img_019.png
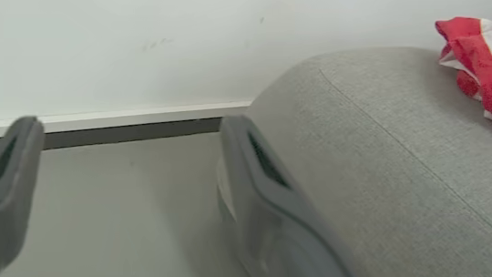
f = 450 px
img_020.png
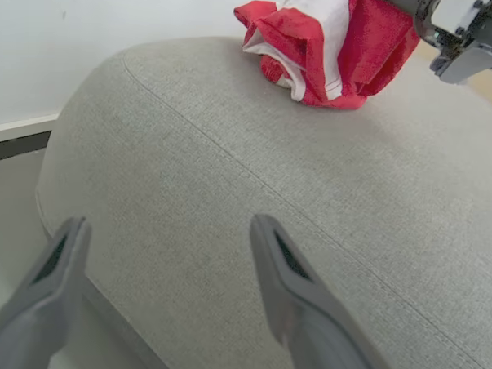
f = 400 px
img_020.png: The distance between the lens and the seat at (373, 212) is 35.5 cm.
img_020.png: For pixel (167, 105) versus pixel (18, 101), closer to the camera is pixel (167, 105).
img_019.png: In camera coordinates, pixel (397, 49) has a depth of 62.7 cm.
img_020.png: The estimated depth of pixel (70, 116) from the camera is 39.5 cm.
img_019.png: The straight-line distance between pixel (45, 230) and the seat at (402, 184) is 45.4 cm.
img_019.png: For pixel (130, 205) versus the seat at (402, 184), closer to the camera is the seat at (402, 184).
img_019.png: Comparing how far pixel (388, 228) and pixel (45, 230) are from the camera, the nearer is pixel (388, 228).
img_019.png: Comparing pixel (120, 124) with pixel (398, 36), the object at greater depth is pixel (398, 36).
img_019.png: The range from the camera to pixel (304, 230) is 8.2 cm.
